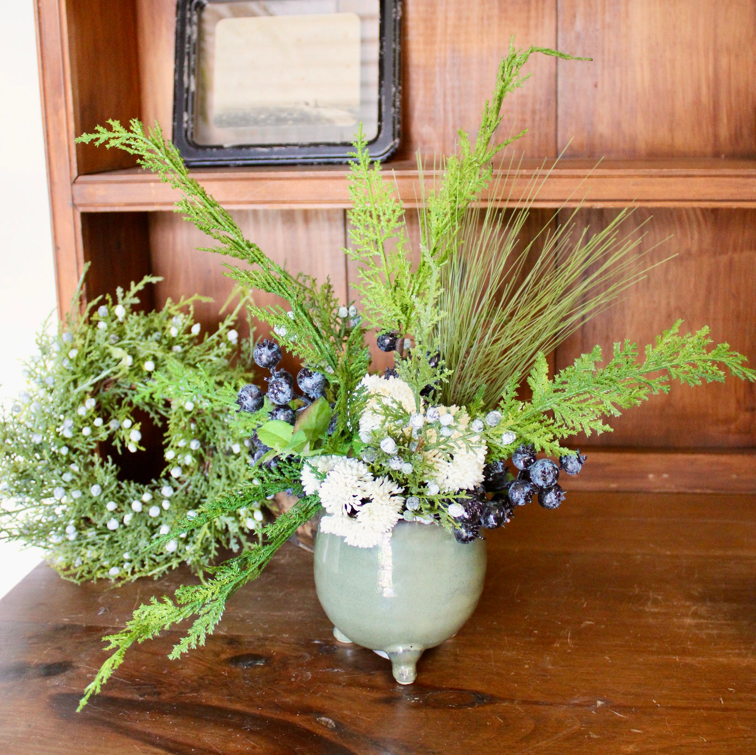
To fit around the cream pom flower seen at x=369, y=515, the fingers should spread 5.5 centimeters.
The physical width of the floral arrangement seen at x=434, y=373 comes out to 52.0 centimeters.
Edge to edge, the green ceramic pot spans 12.2 centimeters.
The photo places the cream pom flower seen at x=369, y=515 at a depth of 82.3 centimeters.
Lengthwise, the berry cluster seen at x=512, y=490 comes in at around 10.8 centimeters.
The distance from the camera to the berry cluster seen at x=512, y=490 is 85.7 centimeters.
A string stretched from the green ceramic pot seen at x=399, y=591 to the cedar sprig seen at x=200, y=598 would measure 14.6 centimeters.
